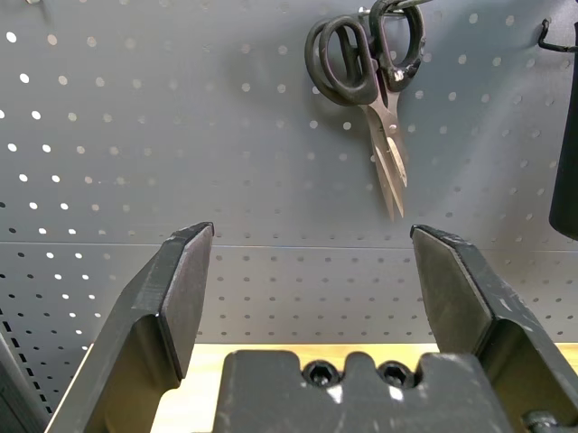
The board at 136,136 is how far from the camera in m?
I'd say 0.250 metres.
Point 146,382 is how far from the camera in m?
I'd say 0.079 metres.
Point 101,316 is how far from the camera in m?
I'd say 0.335 metres.
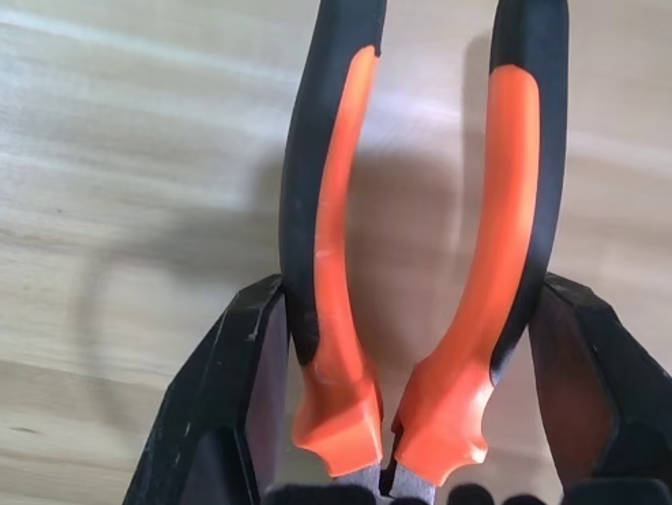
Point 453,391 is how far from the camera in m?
I'd say 0.110 metres.
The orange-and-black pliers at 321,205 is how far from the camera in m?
I'd say 0.107 metres.
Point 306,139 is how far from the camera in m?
I'd say 0.105 metres.
